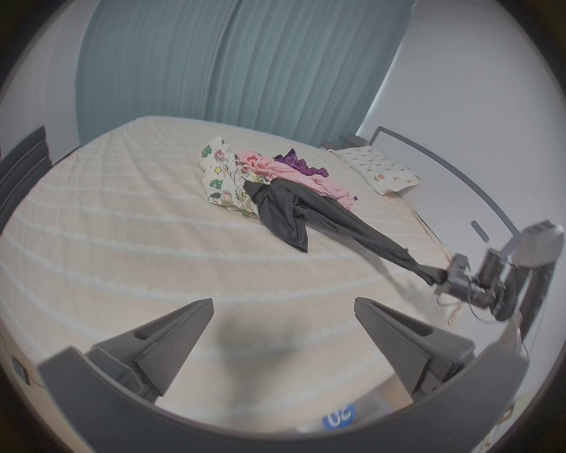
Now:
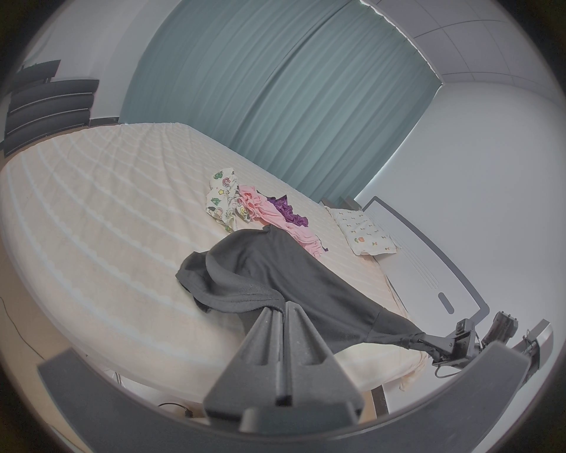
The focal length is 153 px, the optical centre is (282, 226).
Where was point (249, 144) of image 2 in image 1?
[225, 108]
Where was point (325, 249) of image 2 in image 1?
[355, 199]
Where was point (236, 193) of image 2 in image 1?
[236, 164]
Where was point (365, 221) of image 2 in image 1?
[377, 155]
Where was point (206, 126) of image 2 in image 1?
[170, 109]
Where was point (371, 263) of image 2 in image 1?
[396, 199]
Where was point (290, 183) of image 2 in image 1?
[284, 135]
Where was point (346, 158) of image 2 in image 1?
[336, 92]
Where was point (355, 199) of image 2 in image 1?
[358, 134]
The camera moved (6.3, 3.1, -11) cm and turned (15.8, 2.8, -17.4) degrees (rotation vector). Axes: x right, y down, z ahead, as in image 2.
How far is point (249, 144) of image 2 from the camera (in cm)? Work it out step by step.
Same point in image 1: (225, 108)
Lens distortion: too large to triangulate
Estimated depth ≈ 148.9 cm
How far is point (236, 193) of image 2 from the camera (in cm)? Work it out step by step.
Same point in image 1: (236, 164)
Lens distortion: small
Without the rotation = (236, 164) rotated by (-15.8, -2.8, 17.4) degrees = (245, 197)
Shift in x = 245 - 236 = 9 px, too small to triangulate
Estimated depth ≈ 54.9 cm
